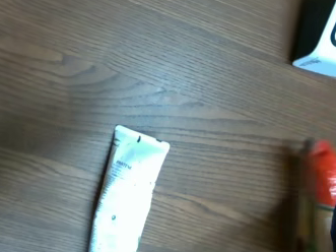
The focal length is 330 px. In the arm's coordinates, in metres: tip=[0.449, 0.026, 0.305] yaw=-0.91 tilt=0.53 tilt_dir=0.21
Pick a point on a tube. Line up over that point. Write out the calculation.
Tube: at (127, 199)
Where the gripper would land: (88, 126)
Offset right in the picture ≈ 0.043 m
Offset up in the picture ≈ -0.082 m
Picture right, in the arm's axes = (cos(yaw), sin(yaw)) = (cos(-0.91), sin(-0.91)) = (0.614, -0.790)
Picture up, in the arm's axes = (-sin(yaw), cos(yaw)) = (0.790, 0.614)
Move = offset right · picture right + offset up · picture up = 0.043 · (0.614, -0.790) + (-0.082) · (0.790, 0.614) = (-0.038, -0.084) m
New position = tip + move = (0.449, 0.026) + (-0.038, -0.084) = (0.411, -0.058) m
Distance to move = √((-0.038)² + (-0.084)²) = 0.092 m
Lined up before the move (within 0.02 m)? 0.092 ≥ 0.02, so no
